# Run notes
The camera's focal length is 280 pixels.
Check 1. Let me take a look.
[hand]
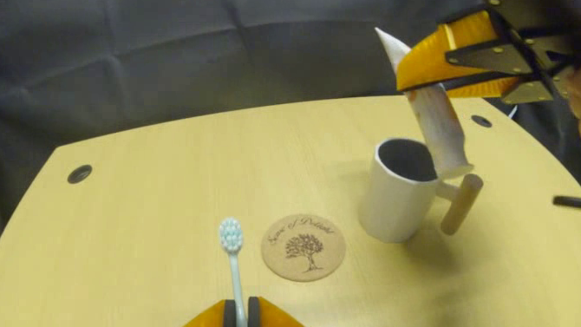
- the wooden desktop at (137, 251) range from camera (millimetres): 301
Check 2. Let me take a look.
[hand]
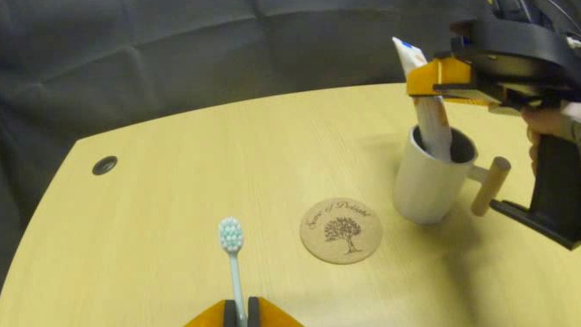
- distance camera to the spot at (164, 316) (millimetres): 234
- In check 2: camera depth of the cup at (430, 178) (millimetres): 279
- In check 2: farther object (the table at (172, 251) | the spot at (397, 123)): spot at (397, 123)
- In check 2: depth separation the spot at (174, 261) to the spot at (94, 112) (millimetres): 333
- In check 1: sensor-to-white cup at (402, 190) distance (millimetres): 273
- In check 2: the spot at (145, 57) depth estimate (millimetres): 585
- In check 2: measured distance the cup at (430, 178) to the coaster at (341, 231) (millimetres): 128
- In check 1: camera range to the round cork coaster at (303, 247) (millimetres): 314
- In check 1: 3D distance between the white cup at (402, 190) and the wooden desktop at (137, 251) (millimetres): 329
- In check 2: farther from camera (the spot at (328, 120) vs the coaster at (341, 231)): spot at (328, 120)
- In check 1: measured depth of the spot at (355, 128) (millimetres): 552
